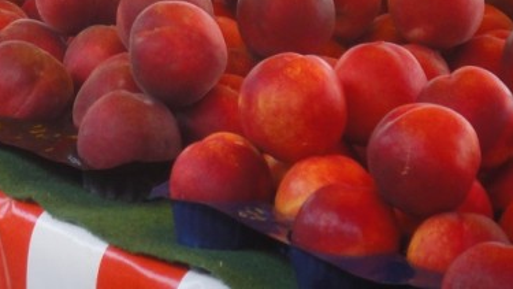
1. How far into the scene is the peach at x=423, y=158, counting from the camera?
141 centimeters
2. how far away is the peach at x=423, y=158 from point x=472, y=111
6 centimeters
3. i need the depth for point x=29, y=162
156 centimeters
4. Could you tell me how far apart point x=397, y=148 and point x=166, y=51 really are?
18 centimeters
